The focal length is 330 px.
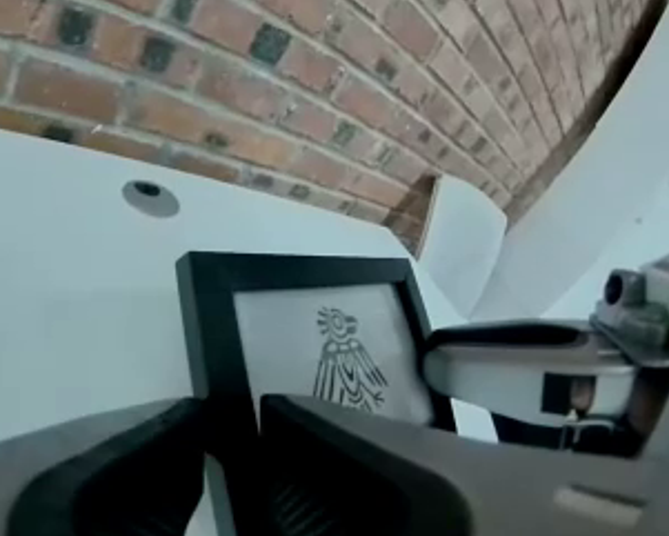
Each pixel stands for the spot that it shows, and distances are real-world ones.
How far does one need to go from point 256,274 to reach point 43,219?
19.2 centimetres

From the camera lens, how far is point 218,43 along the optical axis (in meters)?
0.286

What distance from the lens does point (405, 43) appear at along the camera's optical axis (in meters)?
0.415

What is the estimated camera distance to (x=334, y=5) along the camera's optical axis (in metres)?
0.323

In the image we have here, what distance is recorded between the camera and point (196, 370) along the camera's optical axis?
0.103 meters

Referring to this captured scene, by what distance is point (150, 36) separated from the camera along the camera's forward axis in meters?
0.241

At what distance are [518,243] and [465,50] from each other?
0.659m

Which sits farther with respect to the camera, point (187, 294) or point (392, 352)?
point (392, 352)

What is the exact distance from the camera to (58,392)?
0.126 meters

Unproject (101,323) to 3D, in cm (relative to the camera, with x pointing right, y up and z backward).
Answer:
(-13.7, -3.7, -16.8)

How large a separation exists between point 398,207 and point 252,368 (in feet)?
2.116

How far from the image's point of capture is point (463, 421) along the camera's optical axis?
1.172 feet

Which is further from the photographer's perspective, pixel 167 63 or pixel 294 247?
pixel 294 247

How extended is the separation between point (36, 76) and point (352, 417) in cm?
36.5

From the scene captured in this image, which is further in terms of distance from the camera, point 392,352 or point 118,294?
point 118,294

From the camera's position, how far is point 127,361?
16.6cm

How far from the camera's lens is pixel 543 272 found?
3.119 feet

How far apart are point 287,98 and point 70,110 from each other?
0.255 metres

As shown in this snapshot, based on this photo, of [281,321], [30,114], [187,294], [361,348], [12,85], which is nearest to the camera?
[187,294]

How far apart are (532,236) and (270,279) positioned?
103.8 cm

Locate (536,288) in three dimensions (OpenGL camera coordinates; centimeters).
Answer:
(58.3, -6.2, -96.0)

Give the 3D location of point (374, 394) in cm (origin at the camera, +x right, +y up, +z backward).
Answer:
(1.9, -5.7, -15.2)

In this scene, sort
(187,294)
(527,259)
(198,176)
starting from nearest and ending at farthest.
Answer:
1. (187,294)
2. (198,176)
3. (527,259)
